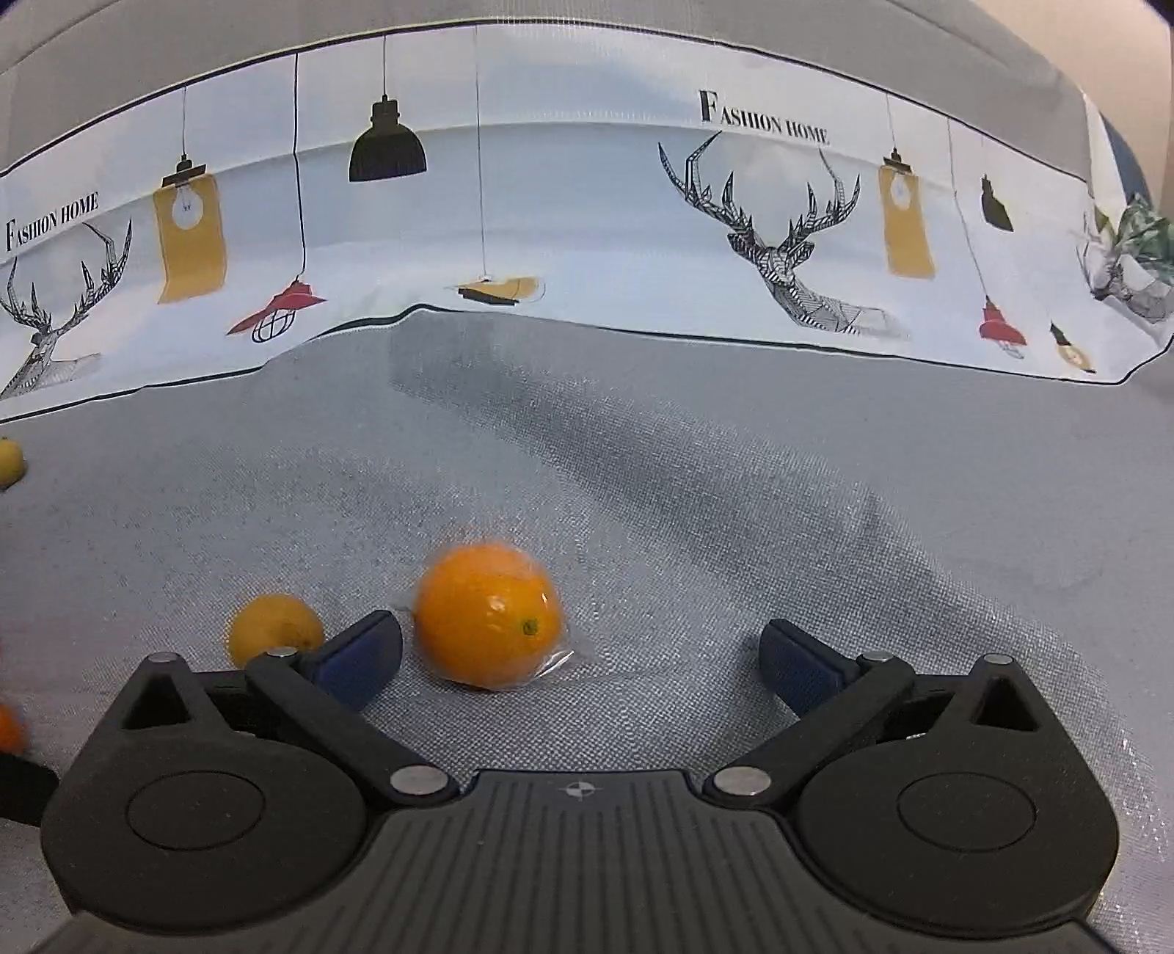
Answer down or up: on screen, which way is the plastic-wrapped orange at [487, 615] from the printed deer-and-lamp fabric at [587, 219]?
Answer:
Down
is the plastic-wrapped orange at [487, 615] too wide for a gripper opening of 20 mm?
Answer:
Yes
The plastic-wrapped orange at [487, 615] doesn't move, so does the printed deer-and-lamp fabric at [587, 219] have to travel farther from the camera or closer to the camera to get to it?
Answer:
Closer
